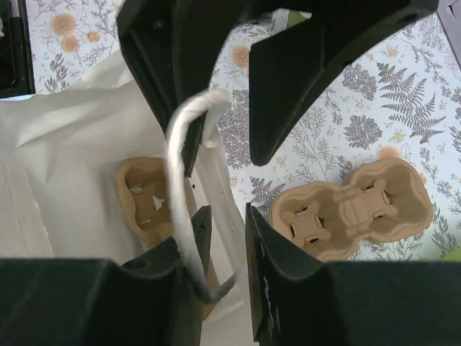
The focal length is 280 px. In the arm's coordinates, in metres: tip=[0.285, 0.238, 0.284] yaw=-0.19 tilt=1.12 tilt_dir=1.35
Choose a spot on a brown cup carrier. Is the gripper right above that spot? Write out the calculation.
Brown cup carrier: pixel (382, 205)
Spot straight below the gripper: (218, 234)
Gap right in the picture: about 0.237 m
Gap up in the picture: about 0.040 m
Picture right, in the arm's axes = (cos(yaw), sin(yaw)) = (cos(-0.19), sin(-0.19)) = (0.982, -0.189)
Picture up, in the arm's axes = (-sin(yaw), cos(yaw)) = (0.189, 0.982)
Move = gap right * picture right + gap up * picture up = 0.237 * (0.982, -0.189) + 0.040 * (0.189, 0.982) = (0.240, -0.006) m
New position = tip + move = (0.285, 0.238) + (0.240, -0.006) = (0.525, 0.232) m
Length of the move = sqrt(0.240^2 + (-0.006)^2) = 0.240 m
Lined up (within 0.02 m)? 0.240 >= 0.02, so no
